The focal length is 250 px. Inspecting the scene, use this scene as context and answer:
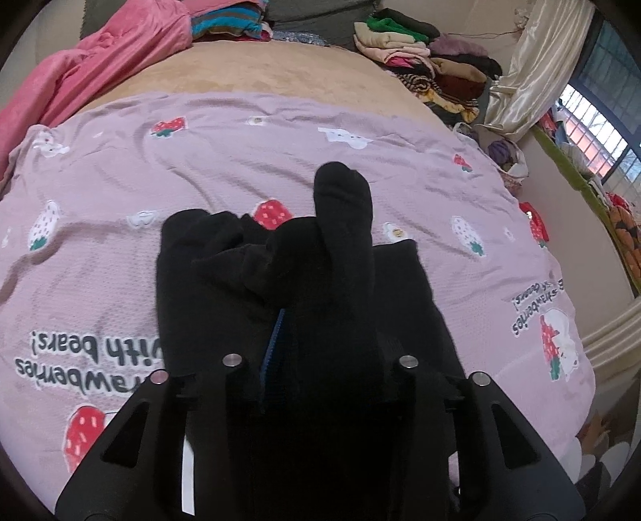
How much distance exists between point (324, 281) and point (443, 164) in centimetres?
45.0

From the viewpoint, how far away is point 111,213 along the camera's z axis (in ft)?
0.60

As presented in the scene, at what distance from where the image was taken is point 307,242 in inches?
5.36

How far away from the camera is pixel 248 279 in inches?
6.06

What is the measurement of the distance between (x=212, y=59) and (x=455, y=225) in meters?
0.93

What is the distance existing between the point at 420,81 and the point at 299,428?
1.62 metres

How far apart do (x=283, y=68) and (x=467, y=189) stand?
67.4 cm

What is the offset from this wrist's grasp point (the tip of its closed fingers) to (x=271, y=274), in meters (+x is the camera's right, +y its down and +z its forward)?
(-0.028, -0.024, 0.012)

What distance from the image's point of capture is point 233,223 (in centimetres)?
20.8

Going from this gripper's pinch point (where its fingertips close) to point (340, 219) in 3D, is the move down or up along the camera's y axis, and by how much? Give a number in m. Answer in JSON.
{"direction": "up", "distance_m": 0.055}

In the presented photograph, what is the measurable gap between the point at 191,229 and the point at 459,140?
69.4cm

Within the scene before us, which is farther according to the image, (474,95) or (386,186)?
(474,95)

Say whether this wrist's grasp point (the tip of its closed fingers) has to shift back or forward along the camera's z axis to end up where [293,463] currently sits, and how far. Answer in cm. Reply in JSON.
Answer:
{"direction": "back", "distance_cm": 4.9}

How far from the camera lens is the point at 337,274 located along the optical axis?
0.12m

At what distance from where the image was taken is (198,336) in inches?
5.65

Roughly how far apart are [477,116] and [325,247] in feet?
6.25

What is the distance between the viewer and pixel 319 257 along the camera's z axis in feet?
0.43

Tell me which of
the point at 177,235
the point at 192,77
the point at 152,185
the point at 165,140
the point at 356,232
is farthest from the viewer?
the point at 192,77

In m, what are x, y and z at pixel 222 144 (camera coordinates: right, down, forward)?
(-0.134, -0.153, 0.298)

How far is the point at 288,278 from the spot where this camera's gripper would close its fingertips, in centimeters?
2.9

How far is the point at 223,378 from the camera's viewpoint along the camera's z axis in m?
0.07

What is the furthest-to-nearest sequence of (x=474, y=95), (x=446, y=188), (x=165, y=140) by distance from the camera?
(x=474, y=95), (x=446, y=188), (x=165, y=140)

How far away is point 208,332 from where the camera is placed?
0.481ft

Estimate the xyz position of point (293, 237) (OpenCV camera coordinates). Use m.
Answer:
(-0.015, -0.010, 0.139)

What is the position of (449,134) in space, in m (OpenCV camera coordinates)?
(0.379, -0.355, 0.588)

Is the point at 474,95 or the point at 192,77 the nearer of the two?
the point at 192,77

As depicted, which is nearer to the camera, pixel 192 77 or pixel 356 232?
pixel 356 232
